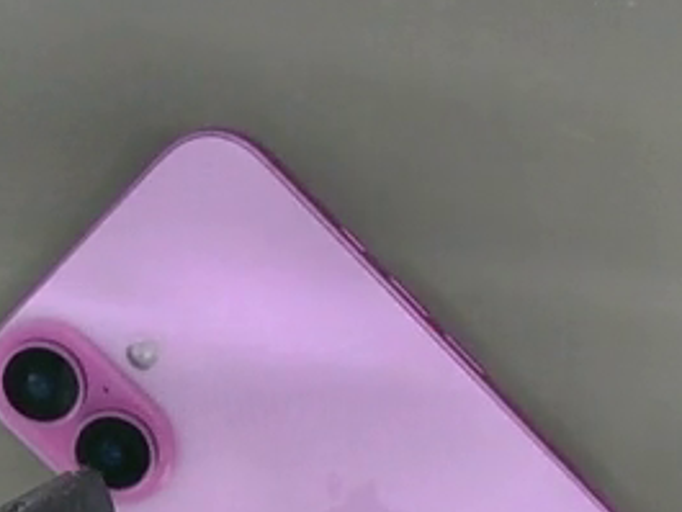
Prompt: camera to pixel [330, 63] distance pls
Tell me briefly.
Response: 18.2 cm or so.

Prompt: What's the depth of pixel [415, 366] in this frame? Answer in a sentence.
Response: It's roughly 18.3 cm from the lens.

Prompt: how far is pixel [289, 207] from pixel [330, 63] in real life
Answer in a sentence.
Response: My estimate is 2.6 cm.

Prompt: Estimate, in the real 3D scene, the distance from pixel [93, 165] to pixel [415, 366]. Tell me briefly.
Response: Somewhere around 6.9 cm.

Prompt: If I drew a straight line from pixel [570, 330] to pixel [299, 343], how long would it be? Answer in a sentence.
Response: That's roughly 5.0 cm.

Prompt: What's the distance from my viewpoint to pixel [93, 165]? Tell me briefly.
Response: Looks like 19.0 cm.

